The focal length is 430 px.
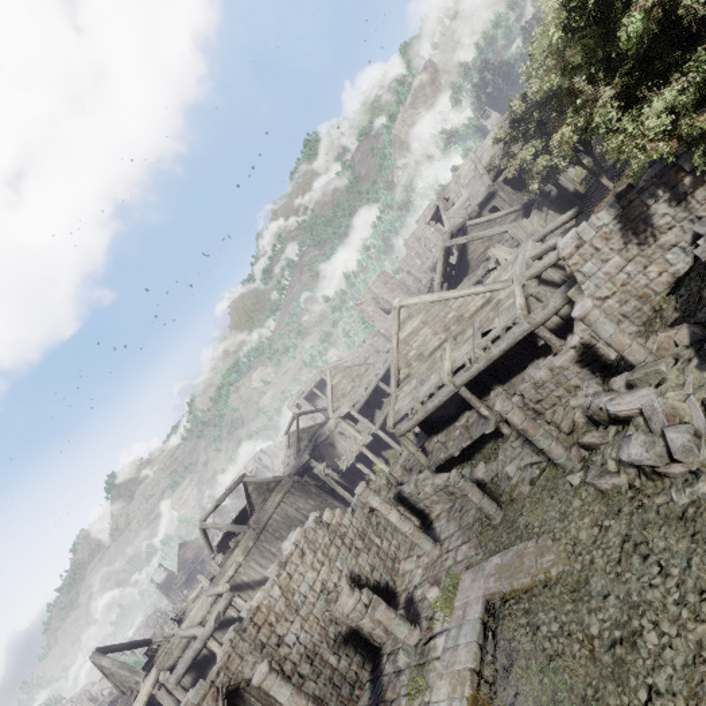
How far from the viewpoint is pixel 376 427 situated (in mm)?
35436

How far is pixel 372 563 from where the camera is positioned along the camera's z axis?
1780cm

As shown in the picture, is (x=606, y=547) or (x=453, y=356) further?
(x=453, y=356)

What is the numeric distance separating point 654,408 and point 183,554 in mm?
74348

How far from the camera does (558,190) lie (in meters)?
33.0

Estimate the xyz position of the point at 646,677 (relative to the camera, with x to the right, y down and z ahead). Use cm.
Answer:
(510, 564, 743)

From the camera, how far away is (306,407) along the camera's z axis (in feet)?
204

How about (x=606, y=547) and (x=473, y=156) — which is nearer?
(x=606, y=547)

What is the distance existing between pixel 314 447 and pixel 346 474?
13.1ft

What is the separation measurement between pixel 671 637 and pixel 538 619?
346 centimetres

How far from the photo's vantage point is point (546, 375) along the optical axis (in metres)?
14.3

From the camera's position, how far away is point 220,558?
1134 inches

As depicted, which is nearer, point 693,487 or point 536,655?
point 693,487

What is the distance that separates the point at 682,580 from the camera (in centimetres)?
775

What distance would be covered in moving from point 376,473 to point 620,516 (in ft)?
89.0

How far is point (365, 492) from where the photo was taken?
1665cm

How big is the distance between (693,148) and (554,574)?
35.0 feet

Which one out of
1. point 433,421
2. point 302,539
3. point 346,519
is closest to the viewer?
point 302,539

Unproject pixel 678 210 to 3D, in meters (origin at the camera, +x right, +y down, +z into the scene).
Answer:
(8.43, -3.67, 11.19)

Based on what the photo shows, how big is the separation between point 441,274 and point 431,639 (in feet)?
69.4

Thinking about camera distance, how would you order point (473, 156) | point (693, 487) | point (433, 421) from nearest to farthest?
point (693, 487)
point (433, 421)
point (473, 156)

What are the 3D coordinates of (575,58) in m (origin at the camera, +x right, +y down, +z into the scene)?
(5.50, -7.24, 10.69)

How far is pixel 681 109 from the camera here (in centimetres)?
993
